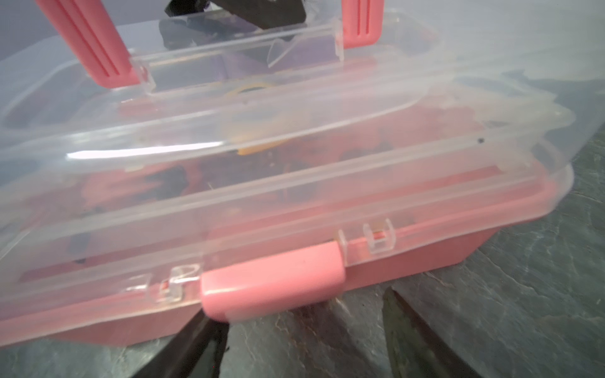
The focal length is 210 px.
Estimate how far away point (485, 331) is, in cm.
11.9
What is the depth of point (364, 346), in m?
0.12
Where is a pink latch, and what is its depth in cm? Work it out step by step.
Location: (278, 282)
Endpoints: (201, 301), (344, 267)
Size in pixels = sqrt((344 - 201)^2 + (301 - 267)^2) = 147 px
Real size ≈ 4.7 cm
Depth = focal length * real size / size in pixels = 210 * 4.7 / 147 = 6.7 cm
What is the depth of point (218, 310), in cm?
6.8
